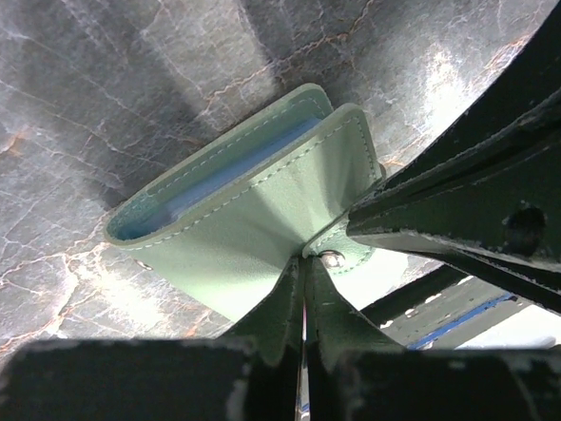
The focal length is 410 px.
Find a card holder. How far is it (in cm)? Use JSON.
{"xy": [253, 210], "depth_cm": 12.1}
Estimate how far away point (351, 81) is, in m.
0.121
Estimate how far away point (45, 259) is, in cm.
12.3
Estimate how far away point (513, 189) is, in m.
0.066
